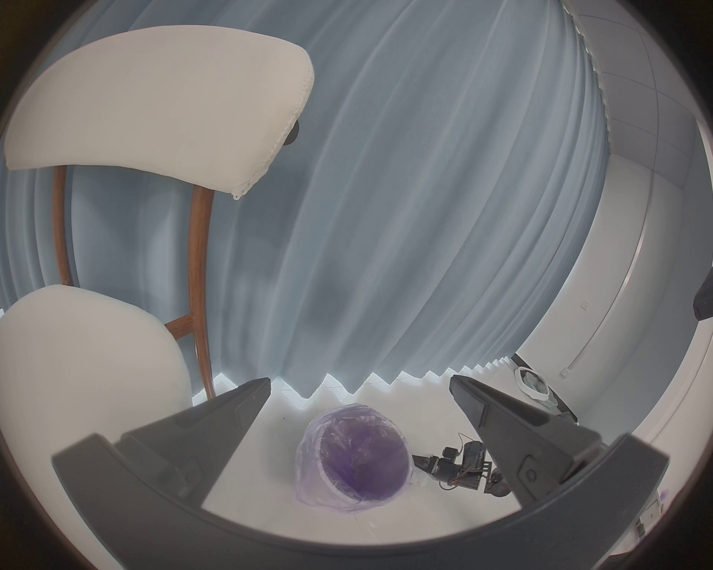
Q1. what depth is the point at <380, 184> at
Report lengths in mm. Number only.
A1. 343

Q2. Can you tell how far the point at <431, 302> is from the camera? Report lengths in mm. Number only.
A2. 667

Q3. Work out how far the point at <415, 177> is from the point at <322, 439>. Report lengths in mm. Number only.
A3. 536

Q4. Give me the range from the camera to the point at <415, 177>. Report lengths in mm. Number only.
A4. 315

